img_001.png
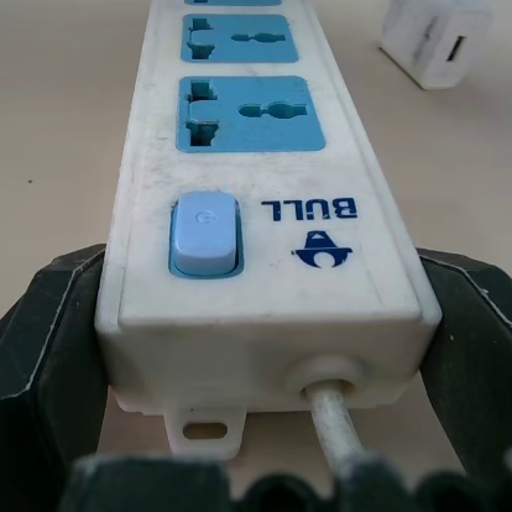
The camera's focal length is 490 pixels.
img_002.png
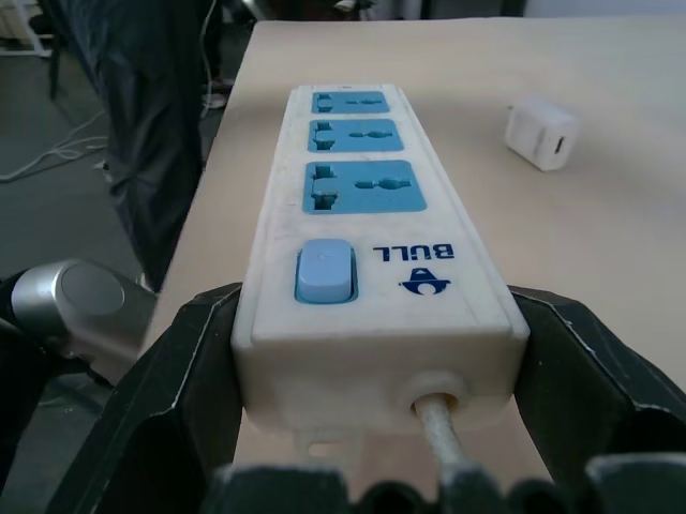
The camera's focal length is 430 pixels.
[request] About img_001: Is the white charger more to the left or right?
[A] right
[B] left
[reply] [A] right
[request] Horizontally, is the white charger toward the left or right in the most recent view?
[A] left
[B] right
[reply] [B] right
